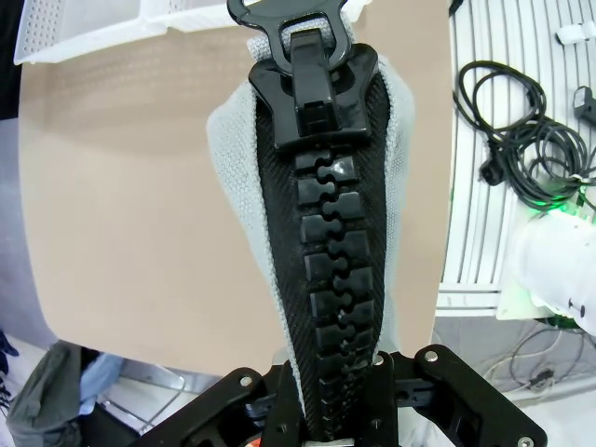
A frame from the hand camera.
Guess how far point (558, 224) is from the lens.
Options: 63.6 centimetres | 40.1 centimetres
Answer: 40.1 centimetres
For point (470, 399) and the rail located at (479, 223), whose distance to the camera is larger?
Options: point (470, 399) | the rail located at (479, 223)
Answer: the rail located at (479, 223)
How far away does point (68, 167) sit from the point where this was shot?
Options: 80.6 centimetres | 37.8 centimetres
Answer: 37.8 centimetres
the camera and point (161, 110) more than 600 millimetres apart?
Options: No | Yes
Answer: No
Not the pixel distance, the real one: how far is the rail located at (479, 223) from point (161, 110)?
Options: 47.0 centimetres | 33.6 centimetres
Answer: 47.0 centimetres
